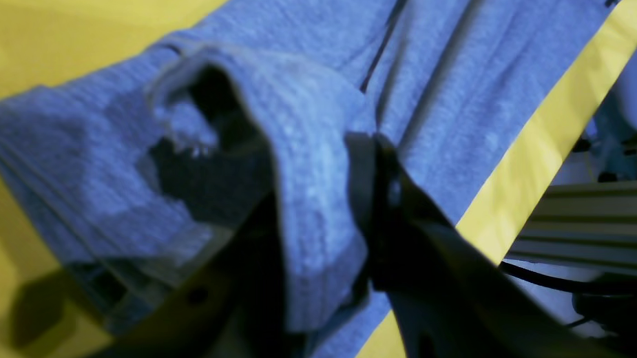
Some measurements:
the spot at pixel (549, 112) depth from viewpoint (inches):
11.2
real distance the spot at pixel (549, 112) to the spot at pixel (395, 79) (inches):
6.2
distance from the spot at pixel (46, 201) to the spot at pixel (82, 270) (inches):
1.1
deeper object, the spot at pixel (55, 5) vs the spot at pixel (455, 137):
spot at pixel (455, 137)
